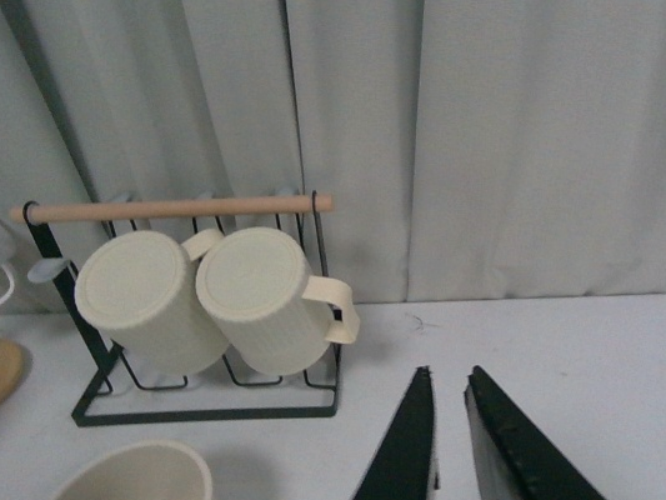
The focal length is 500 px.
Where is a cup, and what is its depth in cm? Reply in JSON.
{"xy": [258, 289], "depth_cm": 32.3}
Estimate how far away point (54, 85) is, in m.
0.396
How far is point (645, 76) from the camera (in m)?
0.386
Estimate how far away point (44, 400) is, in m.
0.450
